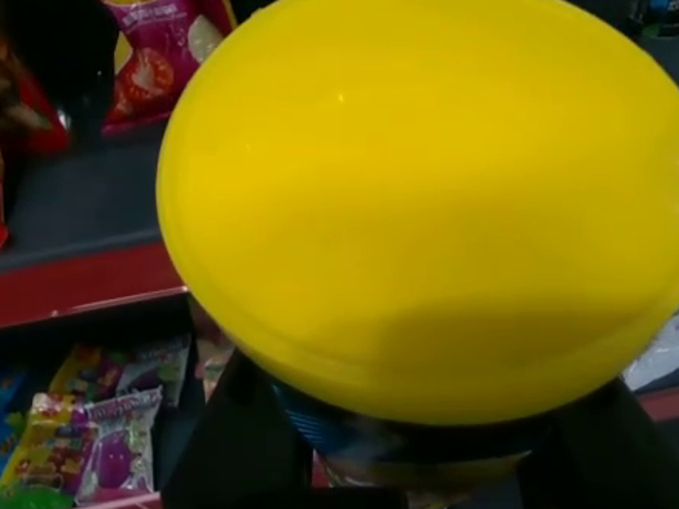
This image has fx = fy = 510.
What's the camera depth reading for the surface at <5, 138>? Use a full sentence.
The camera sees the surface at <5, 138> at a depth of 0.483 metres.

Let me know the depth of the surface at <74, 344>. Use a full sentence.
The surface at <74, 344> lies at roughly 0.828 metres from the camera.

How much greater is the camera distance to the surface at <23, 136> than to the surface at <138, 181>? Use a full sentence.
Taking the surface at <138, 181> as the reference, the surface at <23, 136> is farther away by 0.070 metres.

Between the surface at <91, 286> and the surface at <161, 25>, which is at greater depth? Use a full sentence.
Looking at the surface at <91, 286> and the surface at <161, 25>, the one further back is the surface at <161, 25>.

